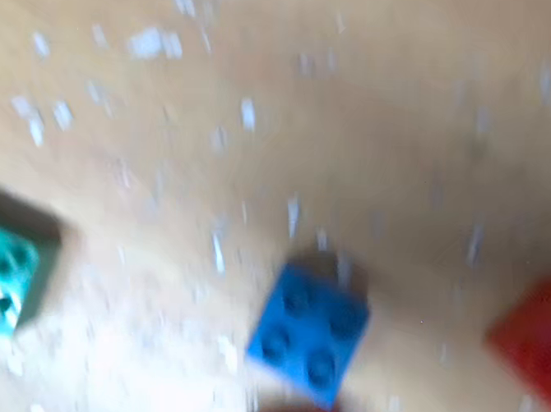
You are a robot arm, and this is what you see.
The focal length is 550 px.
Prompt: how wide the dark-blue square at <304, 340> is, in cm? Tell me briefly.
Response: I'd estimate 3.1 cm.

